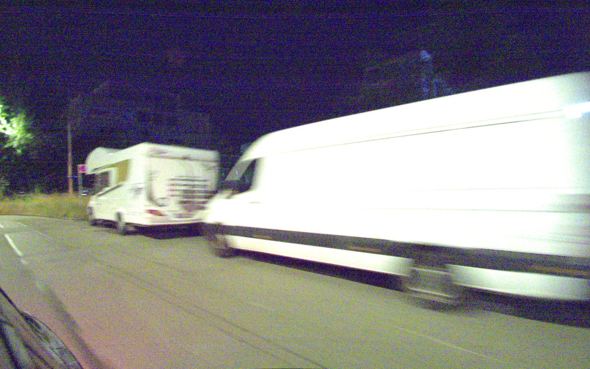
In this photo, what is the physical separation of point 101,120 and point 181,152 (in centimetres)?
4679

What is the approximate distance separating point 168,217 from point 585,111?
8.80 metres

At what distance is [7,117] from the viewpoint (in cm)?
2580

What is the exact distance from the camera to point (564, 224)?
9.50ft

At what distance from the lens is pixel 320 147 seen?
4.96 m

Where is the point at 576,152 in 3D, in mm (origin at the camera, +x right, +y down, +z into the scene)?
(2700, -279, 2896)

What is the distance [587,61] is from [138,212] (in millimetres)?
9501

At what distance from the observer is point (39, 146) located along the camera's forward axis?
29.7 metres

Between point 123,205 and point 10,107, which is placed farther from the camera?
point 10,107

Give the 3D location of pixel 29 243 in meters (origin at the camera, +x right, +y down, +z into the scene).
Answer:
(-7.02, 1.57, 8.25)

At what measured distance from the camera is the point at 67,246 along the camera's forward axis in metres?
7.83

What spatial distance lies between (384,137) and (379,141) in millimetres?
98

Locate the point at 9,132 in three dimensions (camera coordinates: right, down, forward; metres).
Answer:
(-21.89, -3.84, 23.89)

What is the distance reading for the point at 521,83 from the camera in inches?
130

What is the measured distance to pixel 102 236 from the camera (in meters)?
9.28

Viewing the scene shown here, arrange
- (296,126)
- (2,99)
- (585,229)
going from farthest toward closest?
(2,99) → (296,126) → (585,229)

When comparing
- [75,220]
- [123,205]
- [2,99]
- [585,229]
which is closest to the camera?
[585,229]

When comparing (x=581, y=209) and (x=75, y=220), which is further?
(x=75, y=220)

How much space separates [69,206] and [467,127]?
18646 mm

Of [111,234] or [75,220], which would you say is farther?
[75,220]

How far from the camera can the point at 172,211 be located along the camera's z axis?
9010mm

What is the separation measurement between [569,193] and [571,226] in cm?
30

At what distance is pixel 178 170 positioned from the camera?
915 centimetres
